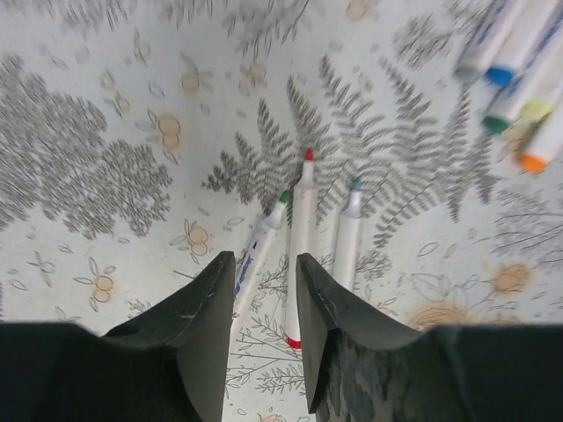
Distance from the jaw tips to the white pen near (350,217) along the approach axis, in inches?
~1.8 in

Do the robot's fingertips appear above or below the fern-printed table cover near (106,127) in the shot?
below

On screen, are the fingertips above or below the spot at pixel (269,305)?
above

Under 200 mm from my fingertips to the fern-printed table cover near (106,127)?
yes

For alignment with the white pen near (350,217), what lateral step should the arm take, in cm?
4.4 cm right

